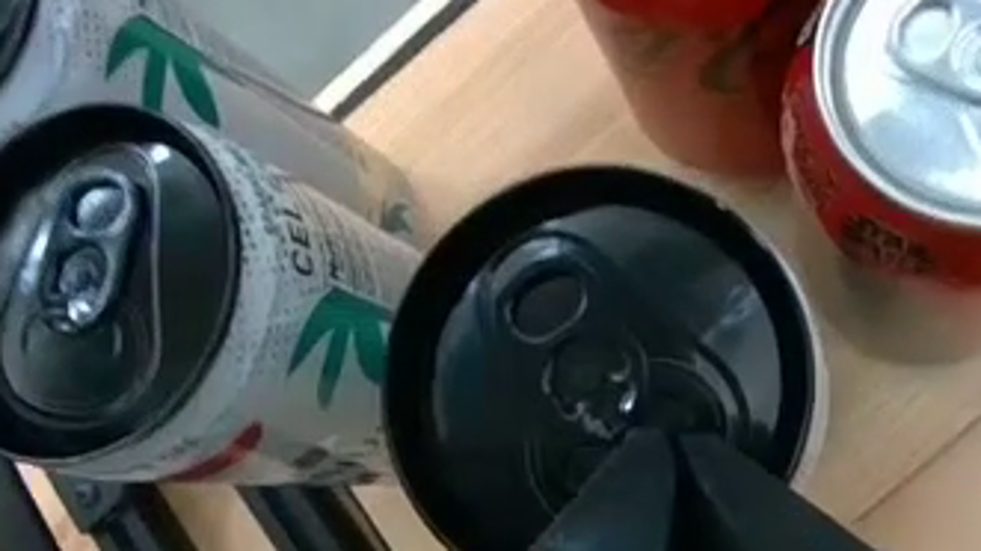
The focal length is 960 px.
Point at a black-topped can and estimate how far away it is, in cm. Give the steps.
Position in the image: (597, 365)
Endpoints: (392, 420), (796, 283)
Size in pixels = √((796 − 392)² + (420 − 283)²) = 427 px
Physical size ≈ 5.6 cm
Distance = focal length × physical size ÷ size in pixels = 960 × 5.6 ÷ 427 = 12.6 cm
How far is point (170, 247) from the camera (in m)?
0.14
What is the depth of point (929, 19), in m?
0.15
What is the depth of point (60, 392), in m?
0.14
